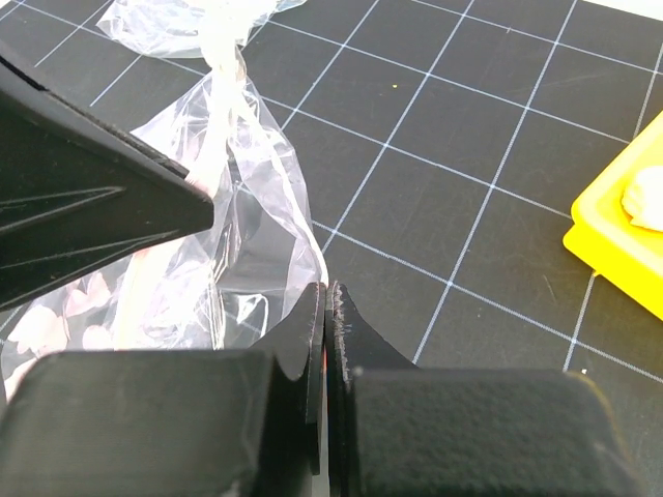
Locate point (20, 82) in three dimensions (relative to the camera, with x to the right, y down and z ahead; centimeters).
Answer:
(-8.0, -4.2, 10.3)

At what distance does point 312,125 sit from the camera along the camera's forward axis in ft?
1.362

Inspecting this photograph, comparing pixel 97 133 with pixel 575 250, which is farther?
pixel 575 250

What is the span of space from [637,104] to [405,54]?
9.61 inches

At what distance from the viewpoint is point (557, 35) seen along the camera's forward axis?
1.494 feet

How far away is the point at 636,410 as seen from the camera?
29.3cm

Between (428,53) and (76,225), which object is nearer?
(76,225)

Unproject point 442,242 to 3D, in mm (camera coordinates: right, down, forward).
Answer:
(96, -4, 355)

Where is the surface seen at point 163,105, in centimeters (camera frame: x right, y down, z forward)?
(-18.3, -15.4, 43.5)

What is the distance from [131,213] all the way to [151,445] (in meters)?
0.110

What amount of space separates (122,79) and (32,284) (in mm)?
421

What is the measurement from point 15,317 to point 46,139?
32.8 cm

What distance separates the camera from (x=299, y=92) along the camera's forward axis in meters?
0.435

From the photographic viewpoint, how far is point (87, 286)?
34.8 centimetres

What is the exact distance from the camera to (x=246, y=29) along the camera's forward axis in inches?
17.80

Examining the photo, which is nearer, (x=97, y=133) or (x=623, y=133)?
(x=97, y=133)

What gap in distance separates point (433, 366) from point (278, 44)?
389 mm

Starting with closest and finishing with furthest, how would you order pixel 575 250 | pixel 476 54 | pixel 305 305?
1. pixel 305 305
2. pixel 575 250
3. pixel 476 54

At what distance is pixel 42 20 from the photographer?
503 mm

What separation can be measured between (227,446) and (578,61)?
53.7 cm

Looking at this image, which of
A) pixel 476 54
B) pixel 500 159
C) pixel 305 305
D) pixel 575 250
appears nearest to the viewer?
pixel 305 305

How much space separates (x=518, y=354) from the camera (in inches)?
12.32

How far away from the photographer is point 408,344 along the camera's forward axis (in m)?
0.320
